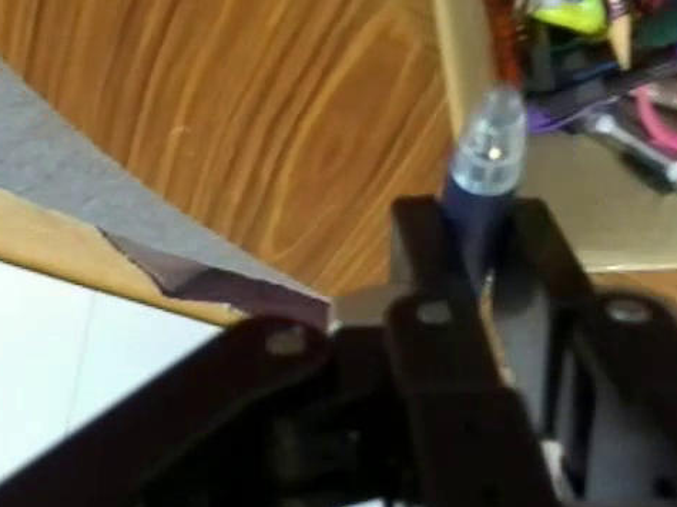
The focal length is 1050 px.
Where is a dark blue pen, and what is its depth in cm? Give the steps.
Position in the image: (488, 150)
Edges: (447, 173), (514, 194)
Span in the image = √((514 - 447)² + (194 - 173)²) = 70 px
Actual span ≈ 1.0 cm
Depth = focal length · actual span / span in the image = 1050 · 1.0 / 70 = 15.0 cm
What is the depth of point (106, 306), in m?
2.315
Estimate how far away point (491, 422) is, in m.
0.098
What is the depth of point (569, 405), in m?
0.132
